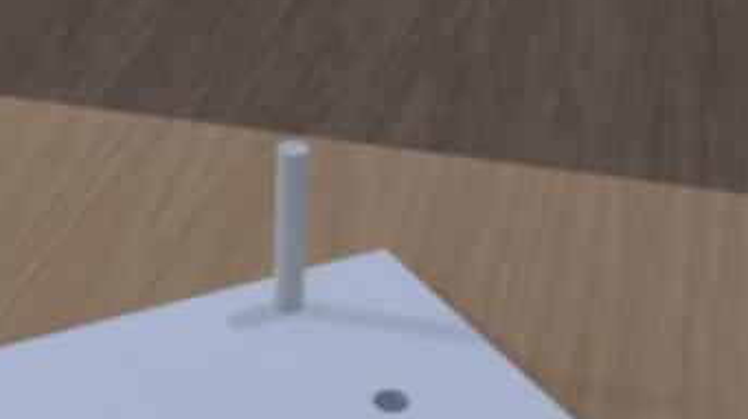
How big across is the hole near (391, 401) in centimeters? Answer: 0.8 centimeters
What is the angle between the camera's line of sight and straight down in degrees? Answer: 61°
